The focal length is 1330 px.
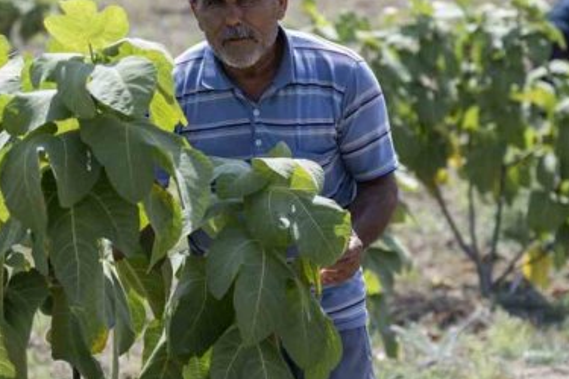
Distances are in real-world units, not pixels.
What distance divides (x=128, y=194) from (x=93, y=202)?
121mm

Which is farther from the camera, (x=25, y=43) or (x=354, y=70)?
(x=25, y=43)

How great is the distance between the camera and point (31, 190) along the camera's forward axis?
73.2 inches

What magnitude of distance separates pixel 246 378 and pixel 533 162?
13.8 ft

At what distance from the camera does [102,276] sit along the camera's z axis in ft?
6.52

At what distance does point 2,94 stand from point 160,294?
0.51 meters

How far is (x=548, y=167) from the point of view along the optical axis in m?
6.02

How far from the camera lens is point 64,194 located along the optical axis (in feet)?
6.21

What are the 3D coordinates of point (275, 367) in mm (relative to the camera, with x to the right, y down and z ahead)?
(-15, 297, 2215)

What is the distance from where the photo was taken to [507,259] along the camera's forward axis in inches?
282

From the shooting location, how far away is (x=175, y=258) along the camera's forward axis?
2.27m

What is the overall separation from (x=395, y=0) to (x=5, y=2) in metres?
5.02

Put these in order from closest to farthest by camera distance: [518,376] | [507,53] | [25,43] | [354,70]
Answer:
[354,70] < [518,376] < [507,53] < [25,43]

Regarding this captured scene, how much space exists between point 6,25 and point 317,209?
377 inches

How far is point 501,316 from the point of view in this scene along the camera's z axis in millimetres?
5970

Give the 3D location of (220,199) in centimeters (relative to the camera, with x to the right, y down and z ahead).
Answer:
(-10, 2, 216)

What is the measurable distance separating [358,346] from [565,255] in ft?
11.5

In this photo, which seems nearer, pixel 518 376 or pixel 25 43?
pixel 518 376

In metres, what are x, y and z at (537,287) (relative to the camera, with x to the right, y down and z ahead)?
(1.25, 0.48, 6.60)

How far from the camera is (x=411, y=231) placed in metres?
7.72

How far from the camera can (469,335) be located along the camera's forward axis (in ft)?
19.1

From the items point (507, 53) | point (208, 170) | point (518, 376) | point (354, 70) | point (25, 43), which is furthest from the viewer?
point (25, 43)

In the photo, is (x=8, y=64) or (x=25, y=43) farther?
(x=25, y=43)
